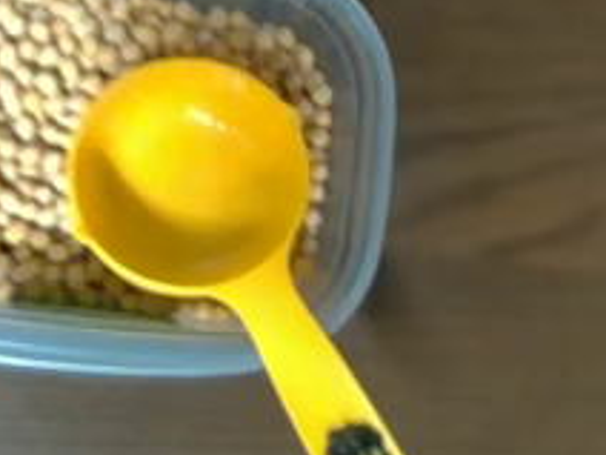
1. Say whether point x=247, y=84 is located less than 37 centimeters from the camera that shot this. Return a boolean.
True
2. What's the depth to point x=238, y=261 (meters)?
About 0.252 meters
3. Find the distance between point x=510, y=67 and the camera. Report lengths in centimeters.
About 36.2 centimeters
